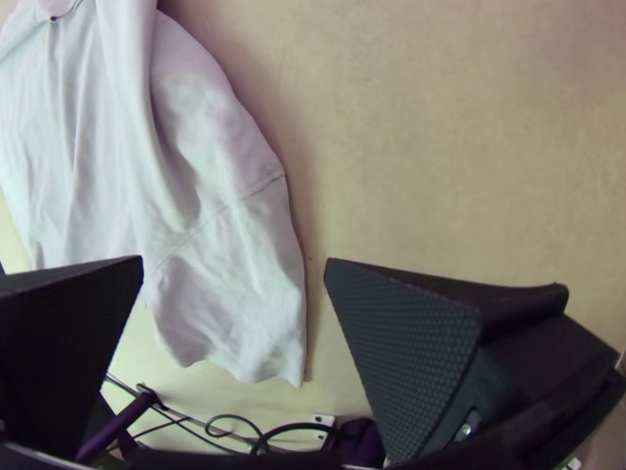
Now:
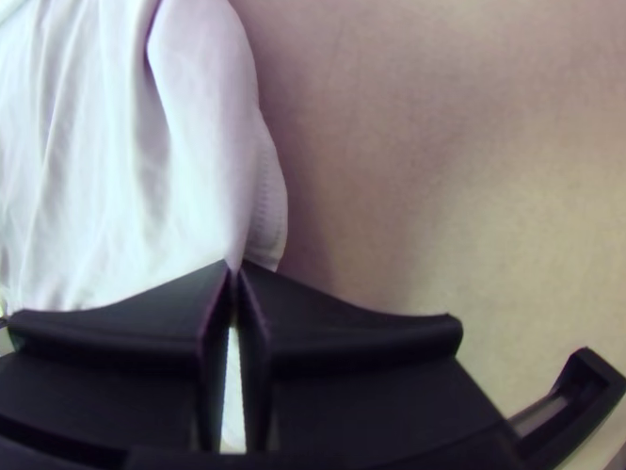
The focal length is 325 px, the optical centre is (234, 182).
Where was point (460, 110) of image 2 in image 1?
[374, 102]
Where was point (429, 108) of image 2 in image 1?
[351, 104]
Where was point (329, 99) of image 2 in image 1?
[279, 104]
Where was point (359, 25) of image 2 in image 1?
[296, 48]
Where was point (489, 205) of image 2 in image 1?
[405, 169]
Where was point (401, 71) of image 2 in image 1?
[328, 78]
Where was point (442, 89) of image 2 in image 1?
[359, 88]
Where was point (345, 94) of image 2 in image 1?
[290, 99]
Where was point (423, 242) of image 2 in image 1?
[358, 199]
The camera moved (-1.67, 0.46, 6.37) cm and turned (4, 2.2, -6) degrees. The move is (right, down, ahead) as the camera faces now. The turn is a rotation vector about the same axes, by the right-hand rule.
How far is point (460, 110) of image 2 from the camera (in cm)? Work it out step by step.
Same point in image 1: (374, 102)
Lens distortion: too large to triangulate
Estimated depth ≈ 10.5 cm
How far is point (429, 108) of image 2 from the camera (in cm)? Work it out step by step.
Same point in image 1: (351, 104)
Lens distortion: too large to triangulate
Estimated depth ≈ 11.2 cm
